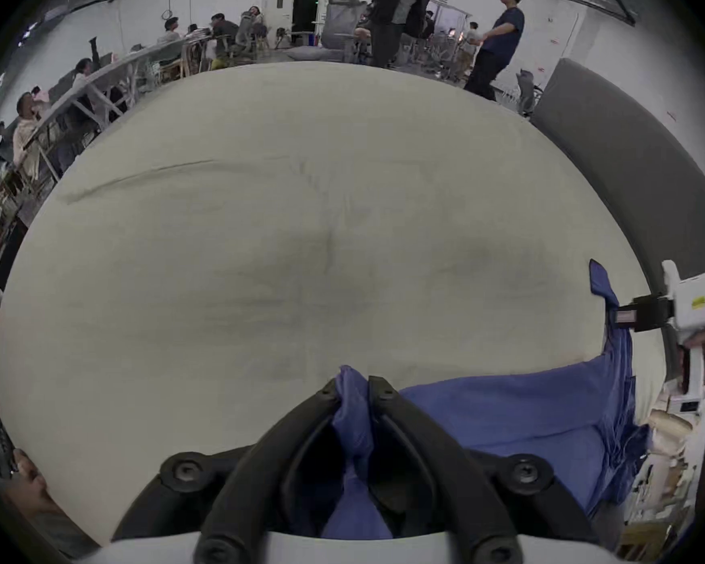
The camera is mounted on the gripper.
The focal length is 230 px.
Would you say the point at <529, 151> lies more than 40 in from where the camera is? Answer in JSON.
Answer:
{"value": false}
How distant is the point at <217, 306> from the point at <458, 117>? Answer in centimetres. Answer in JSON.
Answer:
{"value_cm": 70.3}
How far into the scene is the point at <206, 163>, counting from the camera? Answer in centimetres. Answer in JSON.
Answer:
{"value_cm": 26.7}
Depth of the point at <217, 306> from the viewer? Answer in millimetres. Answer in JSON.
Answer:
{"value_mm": 183}
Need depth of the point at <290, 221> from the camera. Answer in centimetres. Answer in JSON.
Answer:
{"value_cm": 23.2}
